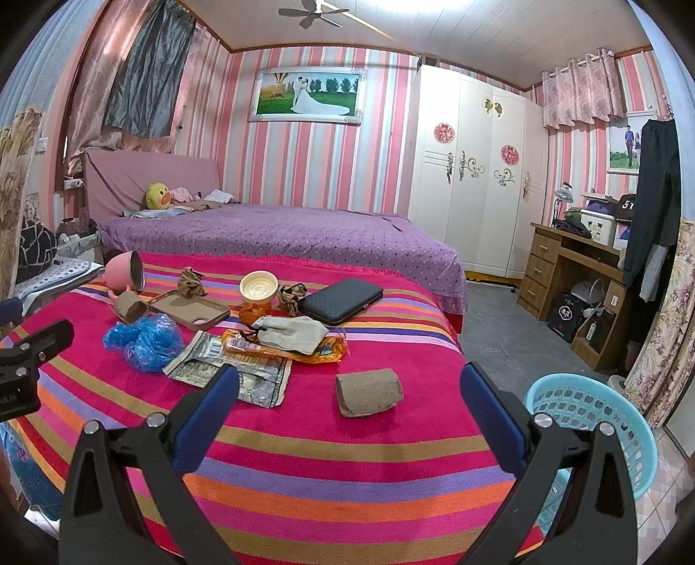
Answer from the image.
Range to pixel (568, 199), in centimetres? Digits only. 159
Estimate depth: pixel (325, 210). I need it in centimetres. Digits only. 255
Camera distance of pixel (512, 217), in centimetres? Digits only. 234
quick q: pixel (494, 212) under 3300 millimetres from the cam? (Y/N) Y.
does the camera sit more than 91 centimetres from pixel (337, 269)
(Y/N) N.
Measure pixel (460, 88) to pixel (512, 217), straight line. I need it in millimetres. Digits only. 1434
